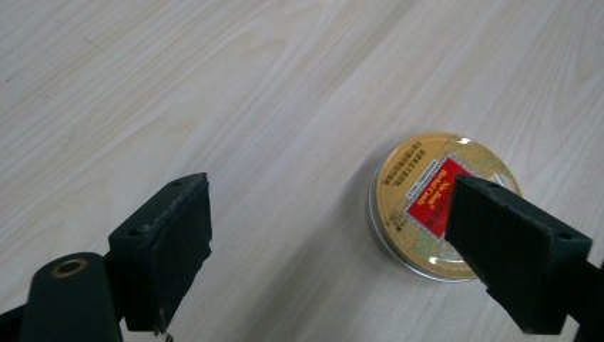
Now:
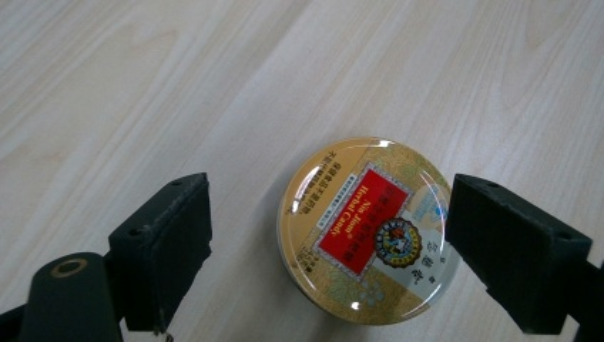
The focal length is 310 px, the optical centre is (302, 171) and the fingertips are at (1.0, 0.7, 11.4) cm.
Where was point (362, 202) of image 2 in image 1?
[442, 182]
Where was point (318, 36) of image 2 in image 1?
[399, 55]
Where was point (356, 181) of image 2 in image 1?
[438, 166]
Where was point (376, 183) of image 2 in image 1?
[454, 169]
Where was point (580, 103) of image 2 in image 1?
out of view
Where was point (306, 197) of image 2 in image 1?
[398, 173]
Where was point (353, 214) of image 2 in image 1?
[435, 190]
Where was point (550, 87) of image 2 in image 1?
[597, 114]
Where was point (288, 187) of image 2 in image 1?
[383, 164]
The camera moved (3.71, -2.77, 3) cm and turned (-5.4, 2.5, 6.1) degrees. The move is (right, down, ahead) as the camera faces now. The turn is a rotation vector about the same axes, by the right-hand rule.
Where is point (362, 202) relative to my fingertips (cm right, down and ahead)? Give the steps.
In image 1: (442, 182)
Lens distortion: small
With the camera's turn undone = (442, 182) rotated by (5.4, -2.5, -6.1) degrees = (425, 139)
Shift in x = 425 - 362 = 63 px
Pixels from centre = 425 - 302 = 123 px
Depth = (focal length * move right - pixels from centre * move ahead) / shift = (310 * 3.71 - 123 * 3) / 63 = (1150.1 - 369) / 63 = 781.1 / 63 = 12.4 cm
Right of the camera = (x - centre x) * depth / focal length = (362 - 302) * 12.4 / 310 = 2.4 cm
Down from the camera = (y - centre y) * depth / focal length = (202 - 171) * 12.4 / 310 = 1.2 cm
From the fingertips = (right, down, depth) - fingertips = (2.4, 1.2, 12.4) - (1.0, 0.7, 11.4) = (1.4, 0.5, 1.0) cm
Would the fingertips close on that exact spot? maybe
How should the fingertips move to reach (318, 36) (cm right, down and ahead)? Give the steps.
In image 1: (399, 55)
Lens distortion: small
With the camera's turn undone = (399, 55) rotated by (5.4, -2.5, -6.1) degrees = (373, 13)
Shift in x = 373 - 318 = 55 px
Pixels from centre = 373 - 302 = 71 px
Depth = (focal length * move right - pixels from centre * move ahead) / shift = (310 * 3.71 - 71 * 3) / 55 = (1150.1 - 213) / 55 = 937.1 / 55 = 17.0 cm
Right of the camera = (x - centre x) * depth / focal length = (318 - 302) * 17.0 / 310 = 0.9 cm
Down from the camera = (y - centre y) * depth / focal length = (36 - 171) * 17.0 / 310 = -7.4 cm
From the fingertips = (right, down, depth) - fingertips = (0.9, -7.4, 17.0) - (1.0, 0.7, 11.4) = (-0.1, -8.1, 5.6) cm
Would the fingertips close on that exact spot? no
